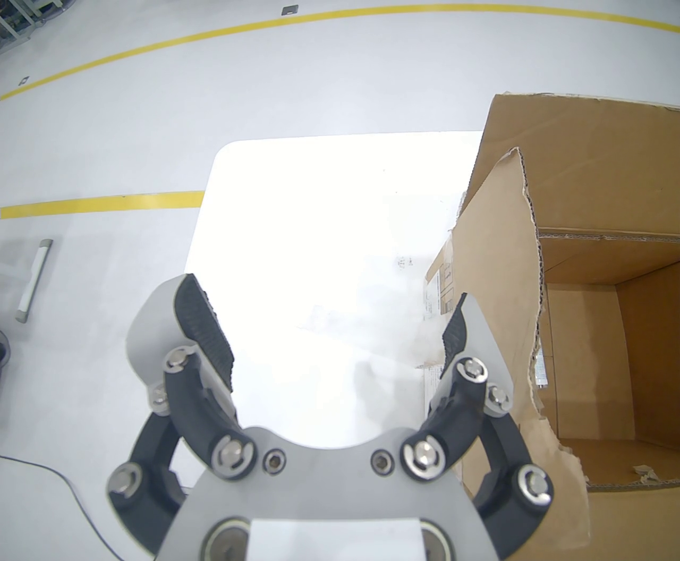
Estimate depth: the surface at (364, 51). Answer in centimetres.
143.8 cm
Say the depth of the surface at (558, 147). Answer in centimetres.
19.2 cm
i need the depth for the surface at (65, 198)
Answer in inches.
56.2 in
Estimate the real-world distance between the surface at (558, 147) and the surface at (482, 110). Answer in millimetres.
1399 mm
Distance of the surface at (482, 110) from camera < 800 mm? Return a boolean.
false
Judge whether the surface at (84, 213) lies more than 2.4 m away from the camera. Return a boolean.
false
